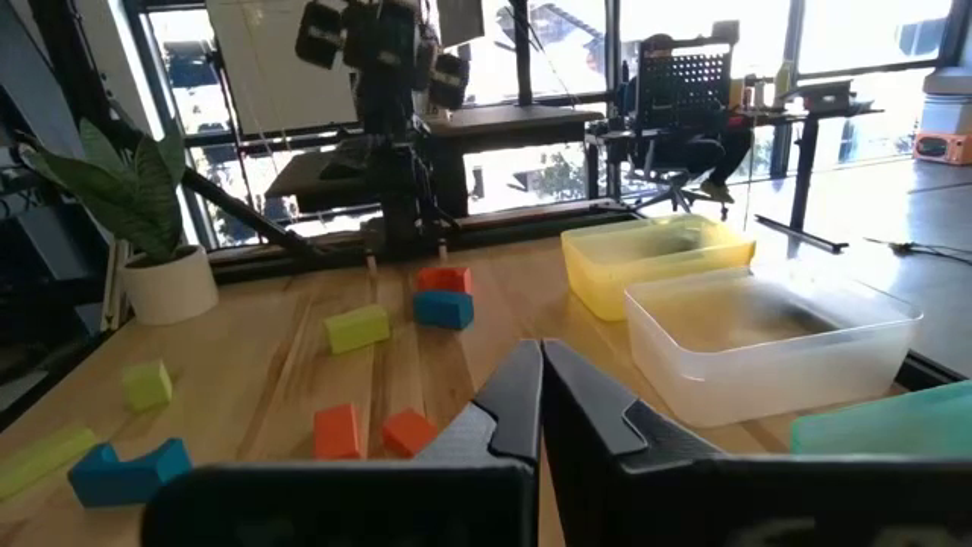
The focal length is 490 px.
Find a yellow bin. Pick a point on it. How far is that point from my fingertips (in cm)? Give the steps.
Where the fingertips would meet: pixel (543, 359), depth ≈ 10.9 cm
Yellow bin: pixel (693, 236), depth ≈ 60.1 cm
Forward = object depth - fingertip depth = 60.1 - 10.9 = 49.2 cm
Right of the fingertips ≈ 23.2 cm
Down from the fingertips ≈ -6.6 cm
Distance = √(forward² + right² + down²) = √(49.2² + 23.2² + (-6.6)²) = 54.8 cm
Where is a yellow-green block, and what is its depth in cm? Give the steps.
Position in the image: (359, 327)
Opposite edges: (328, 337), (387, 319)
Size in pixels = √((387 - 328)² + (337 - 319)²) = 62 px
Actual size ≈ 6.2 cm
Depth = focal length · actual size / size in pixels = 490 · 6.2 / 62 = 49.0 cm
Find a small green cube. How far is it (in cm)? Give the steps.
Position in the image: (146, 380)
Opposite edges: (142, 365), (152, 406)
Size in pixels = √((152 - 142)² + (406 - 365)²) = 42 px
Actual size ≈ 3.8 cm
Depth = focal length · actual size / size in pixels = 490 · 3.8 / 42 = 44.3 cm
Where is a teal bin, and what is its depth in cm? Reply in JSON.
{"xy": [913, 424], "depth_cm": 27.1}
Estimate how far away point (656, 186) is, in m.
2.92
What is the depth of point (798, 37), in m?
3.58
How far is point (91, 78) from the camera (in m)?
0.57
